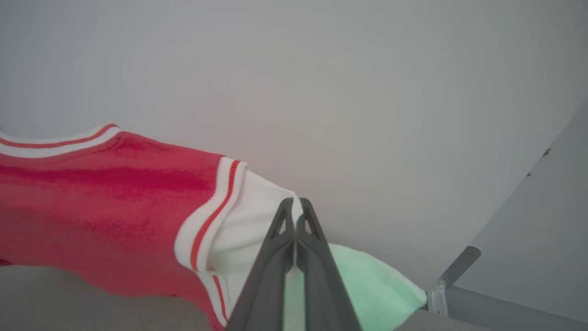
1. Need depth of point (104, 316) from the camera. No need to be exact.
The depth of point (104, 316) is 25 centimeters.
